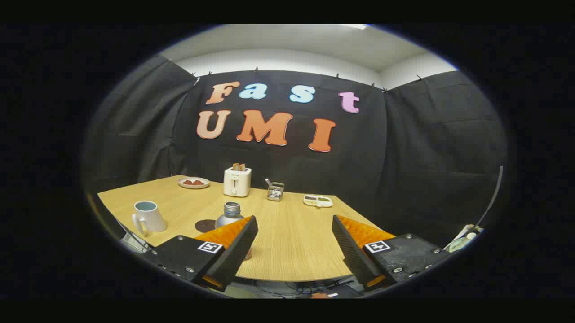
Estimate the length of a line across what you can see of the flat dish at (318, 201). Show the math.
True size ~ 18.1 cm
Opposite edges: (302, 199), (333, 202)
Size in the image = sqrt((333 - 302)**2 + (202 - 199)**2) = 31 px
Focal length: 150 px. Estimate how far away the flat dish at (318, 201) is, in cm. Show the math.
Depth = focal length * true size / size in the image = 150 * 18.1 / 31 = 87.6 cm
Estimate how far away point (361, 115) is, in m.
0.990
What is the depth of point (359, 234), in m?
0.097
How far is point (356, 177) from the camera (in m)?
1.001
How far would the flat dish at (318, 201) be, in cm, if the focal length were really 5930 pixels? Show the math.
Depth = focal length * true size / size in the image = 5930 * 18.1 / 31 = 3462.4 cm
